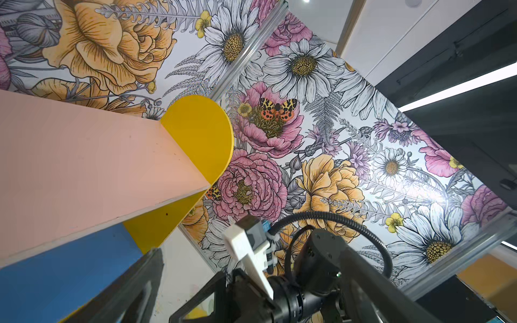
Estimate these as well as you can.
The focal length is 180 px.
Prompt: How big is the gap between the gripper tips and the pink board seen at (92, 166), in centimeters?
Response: 24.7 cm.

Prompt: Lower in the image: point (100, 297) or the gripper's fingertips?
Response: Point (100, 297).

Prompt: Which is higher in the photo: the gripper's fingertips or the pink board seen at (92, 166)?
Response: The pink board seen at (92, 166).

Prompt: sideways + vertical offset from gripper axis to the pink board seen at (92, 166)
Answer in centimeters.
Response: Left: 20.0 cm; down: 2.8 cm.

